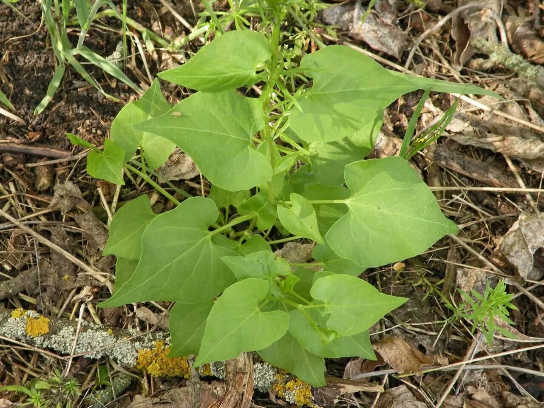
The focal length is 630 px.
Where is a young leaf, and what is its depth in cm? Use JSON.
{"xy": [352, 92], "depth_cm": 22.7}
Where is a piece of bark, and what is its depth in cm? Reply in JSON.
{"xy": [471, 167], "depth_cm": 32.0}
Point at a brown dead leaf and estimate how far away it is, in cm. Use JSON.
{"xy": [405, 355], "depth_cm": 29.3}
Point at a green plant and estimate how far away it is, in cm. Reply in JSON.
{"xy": [487, 310], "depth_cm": 28.0}
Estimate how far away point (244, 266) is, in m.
0.24
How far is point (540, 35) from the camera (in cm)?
33.7
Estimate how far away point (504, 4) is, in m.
0.34
